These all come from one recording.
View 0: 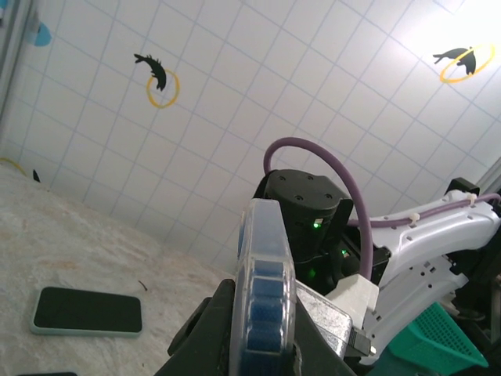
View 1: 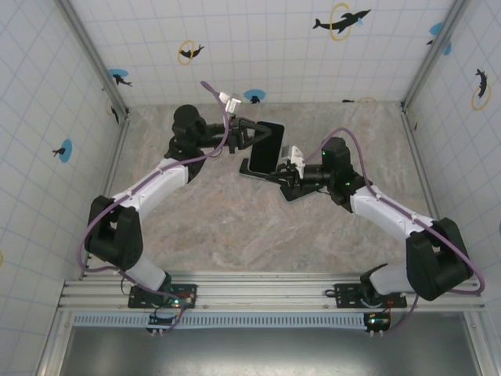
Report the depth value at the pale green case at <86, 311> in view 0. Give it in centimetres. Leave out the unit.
44.4

